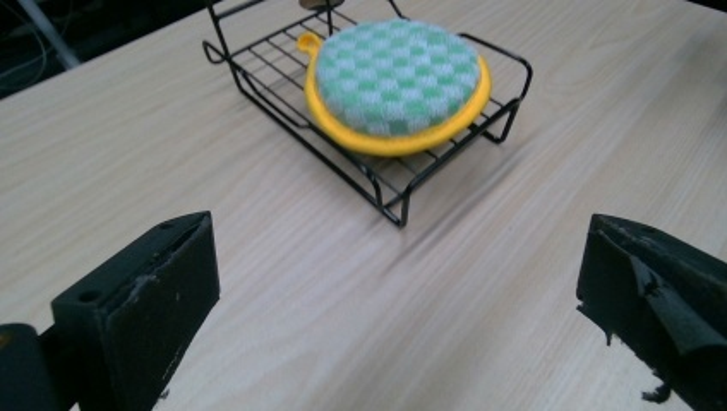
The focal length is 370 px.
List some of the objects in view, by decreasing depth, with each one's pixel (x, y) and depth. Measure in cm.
black wire rack: [268, 71], 34.0 cm
yellow round sponge: [396, 88], 21.9 cm

